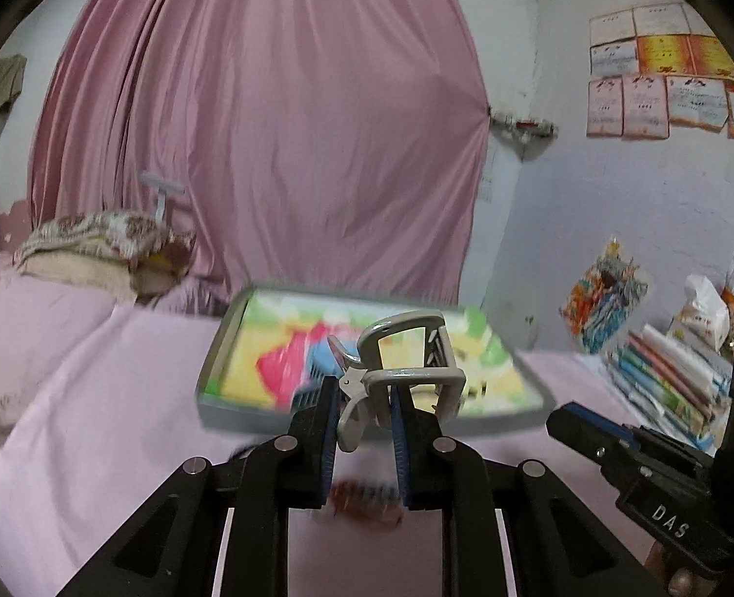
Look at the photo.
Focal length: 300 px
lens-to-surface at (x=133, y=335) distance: 270 millimeters
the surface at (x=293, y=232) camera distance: 1230 millimeters
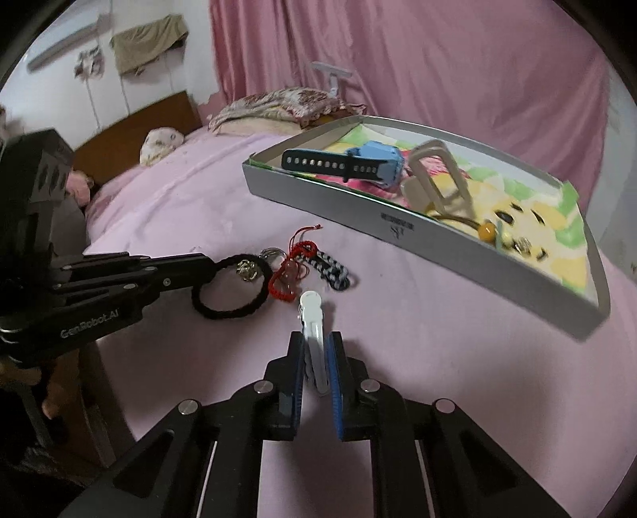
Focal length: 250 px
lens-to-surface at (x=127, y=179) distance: 1407 millimeters
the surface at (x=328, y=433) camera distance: 97 millimeters
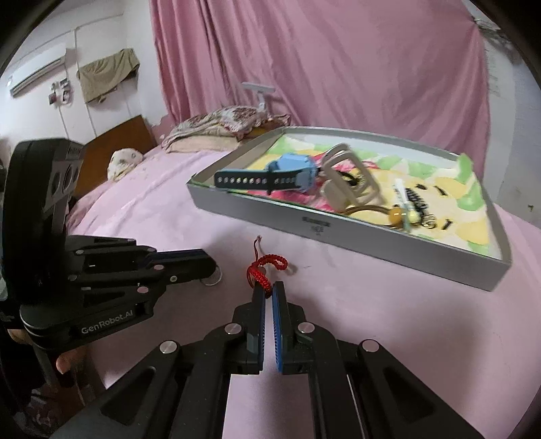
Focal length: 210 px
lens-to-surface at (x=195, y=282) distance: 166 millimeters
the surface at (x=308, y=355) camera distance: 66 millimeters
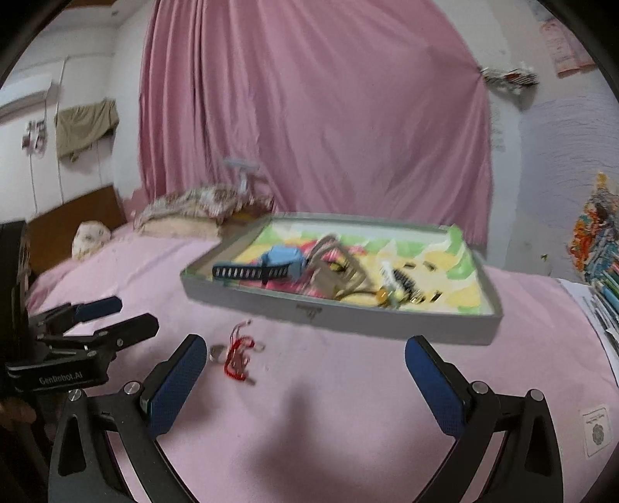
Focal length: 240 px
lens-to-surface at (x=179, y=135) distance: 1310 millimeters
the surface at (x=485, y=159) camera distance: 848 millimeters
